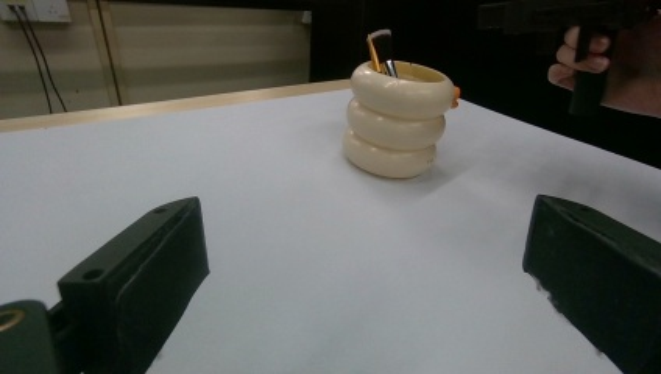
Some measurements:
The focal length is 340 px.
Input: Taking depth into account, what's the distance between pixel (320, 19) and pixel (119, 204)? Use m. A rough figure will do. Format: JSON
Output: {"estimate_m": 1.31}
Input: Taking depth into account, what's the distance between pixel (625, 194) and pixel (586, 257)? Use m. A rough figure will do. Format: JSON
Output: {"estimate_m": 0.42}
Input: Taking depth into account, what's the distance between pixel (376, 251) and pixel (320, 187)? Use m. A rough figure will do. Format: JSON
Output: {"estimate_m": 0.09}
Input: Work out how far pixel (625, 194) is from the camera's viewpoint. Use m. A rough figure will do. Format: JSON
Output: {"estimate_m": 0.38}
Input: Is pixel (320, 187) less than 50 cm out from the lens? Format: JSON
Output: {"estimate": true}
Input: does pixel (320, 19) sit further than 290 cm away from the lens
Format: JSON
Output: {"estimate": false}
